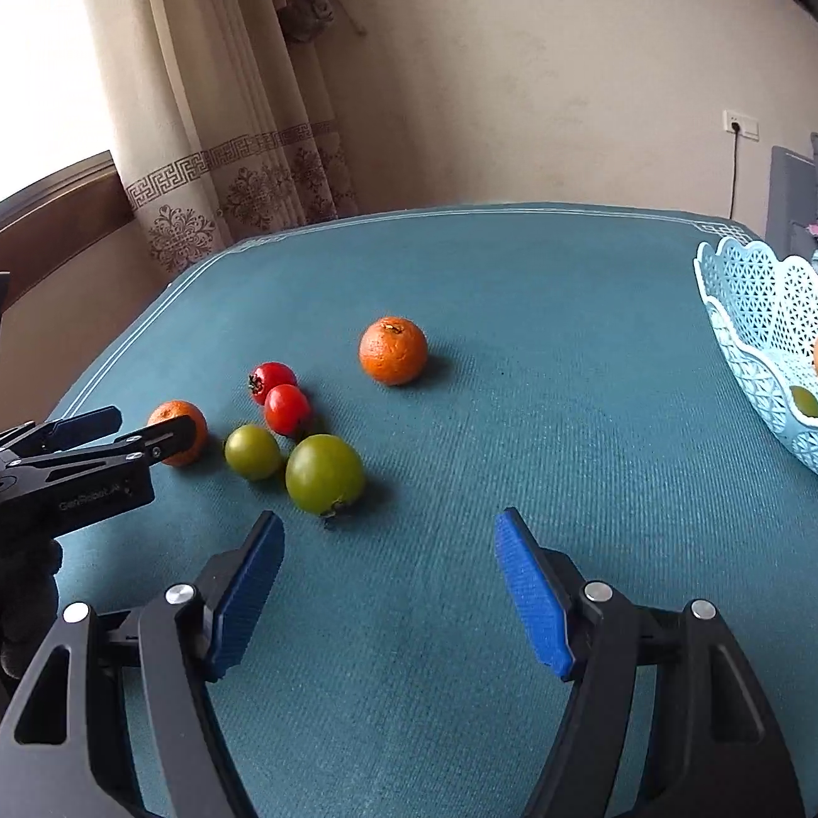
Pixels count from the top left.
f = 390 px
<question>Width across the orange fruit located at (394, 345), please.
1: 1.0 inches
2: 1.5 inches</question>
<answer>2</answer>
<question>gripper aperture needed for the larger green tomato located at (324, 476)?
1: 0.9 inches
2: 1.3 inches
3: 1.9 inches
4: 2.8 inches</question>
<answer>2</answer>
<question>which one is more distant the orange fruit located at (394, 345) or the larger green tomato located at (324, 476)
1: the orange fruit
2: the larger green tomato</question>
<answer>1</answer>
